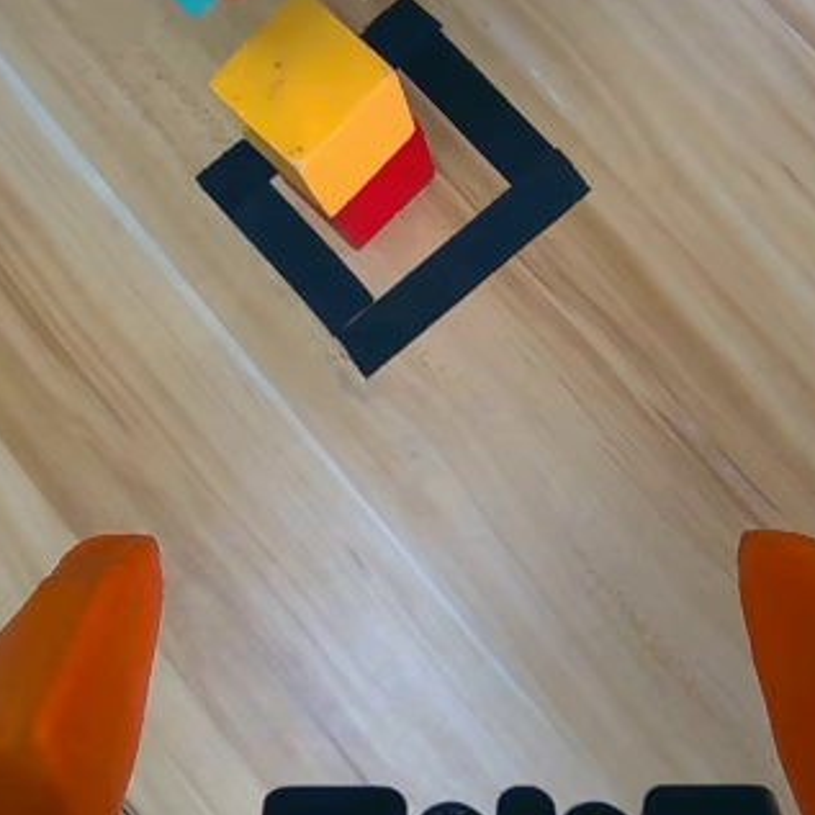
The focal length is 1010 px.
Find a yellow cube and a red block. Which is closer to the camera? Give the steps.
Yellow cube: pixel (322, 106), depth ≈ 28.4 cm
Red block: pixel (397, 183), depth ≈ 34.0 cm
Depths: 28.4 < 34.0
Answer: yellow cube
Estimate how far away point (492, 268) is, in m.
0.354
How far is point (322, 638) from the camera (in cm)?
35.3
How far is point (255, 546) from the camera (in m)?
0.359
